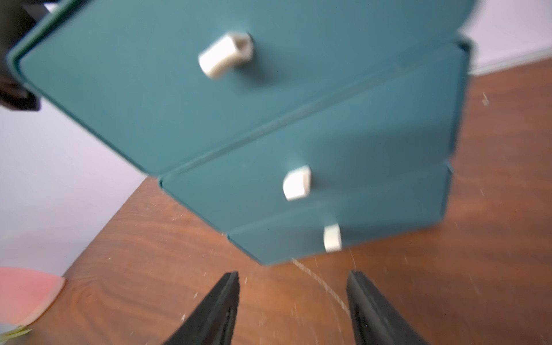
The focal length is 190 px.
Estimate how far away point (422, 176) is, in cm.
13.5
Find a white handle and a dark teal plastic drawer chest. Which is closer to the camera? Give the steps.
White handle: at (228, 53), depth ≈ 7.5 cm
Dark teal plastic drawer chest: at (343, 101), depth ≈ 10.1 cm
Depths: 7.5 < 10.1
Closer: white handle
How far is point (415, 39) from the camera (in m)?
0.084
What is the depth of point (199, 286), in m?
0.257
